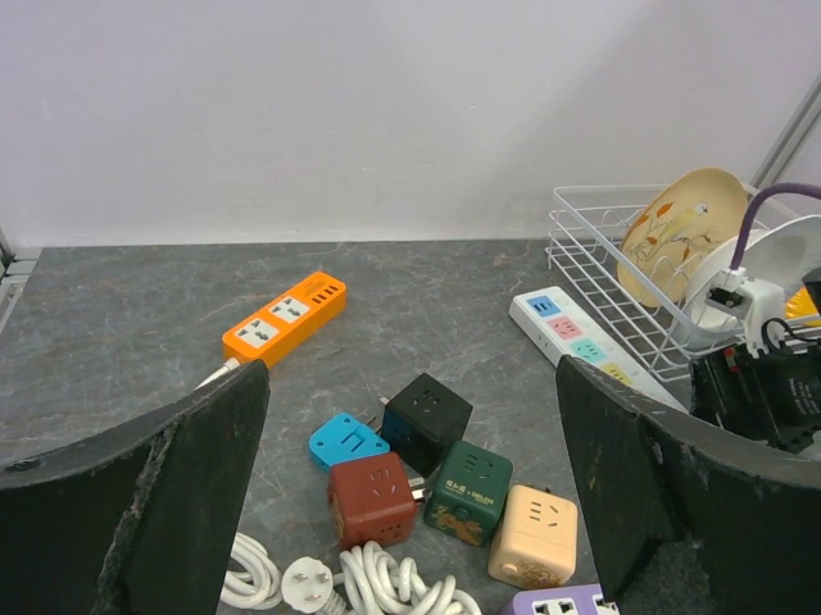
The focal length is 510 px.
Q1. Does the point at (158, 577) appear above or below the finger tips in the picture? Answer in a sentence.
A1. In the picture, the point at (158, 577) is below the finger tips.

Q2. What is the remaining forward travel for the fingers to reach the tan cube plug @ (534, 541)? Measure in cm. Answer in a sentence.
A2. The fingertips would draw level with the tan cube plug @ (534, 541) after a forward move of 2.4cm.

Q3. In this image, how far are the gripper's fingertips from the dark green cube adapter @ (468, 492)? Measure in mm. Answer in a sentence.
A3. The gap from the gripper tips to the dark green cube adapter @ (468, 492) is around 281mm.

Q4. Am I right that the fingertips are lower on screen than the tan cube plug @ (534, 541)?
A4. No.

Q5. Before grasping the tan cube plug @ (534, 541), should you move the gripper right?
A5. yes

